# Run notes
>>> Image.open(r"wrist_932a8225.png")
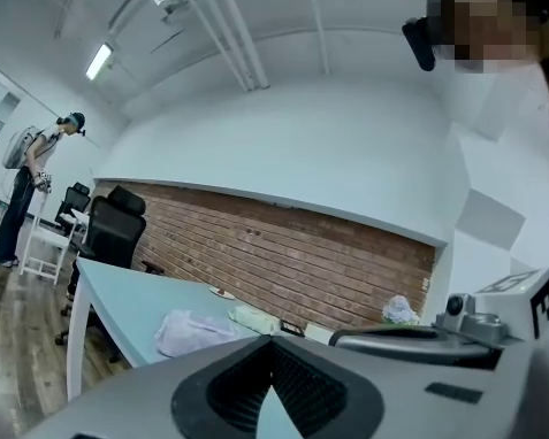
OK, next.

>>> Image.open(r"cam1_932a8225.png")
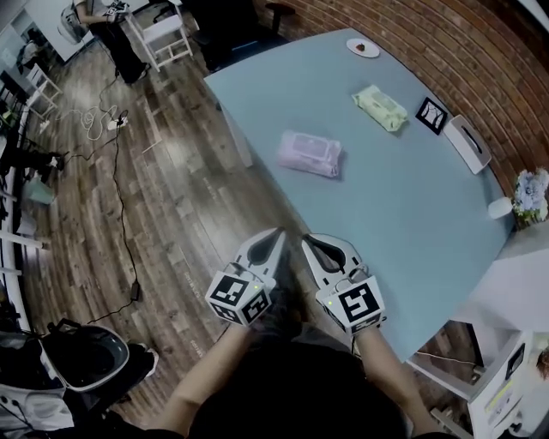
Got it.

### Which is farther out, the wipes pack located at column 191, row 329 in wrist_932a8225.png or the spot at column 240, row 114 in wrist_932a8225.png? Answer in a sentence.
Checking the wipes pack located at column 191, row 329 in wrist_932a8225.png against the spot at column 240, row 114 in wrist_932a8225.png, the farther from the camera turns out to be the spot at column 240, row 114 in wrist_932a8225.png.

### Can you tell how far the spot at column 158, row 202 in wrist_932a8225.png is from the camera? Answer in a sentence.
The z-distance from the camera to the spot at column 158, row 202 in wrist_932a8225.png is 1.59 meters.

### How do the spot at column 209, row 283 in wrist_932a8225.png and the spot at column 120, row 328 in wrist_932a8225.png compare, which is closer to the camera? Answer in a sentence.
Comparing the spot at column 209, row 283 in wrist_932a8225.png and the spot at column 120, row 328 in wrist_932a8225.png, the smaller distance from the camera belongs to the spot at column 120, row 328 in wrist_932a8225.png.

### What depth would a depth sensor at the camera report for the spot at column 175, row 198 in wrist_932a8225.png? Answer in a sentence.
The camera is separated from the spot at column 175, row 198 in wrist_932a8225.png by 1.52 meters.

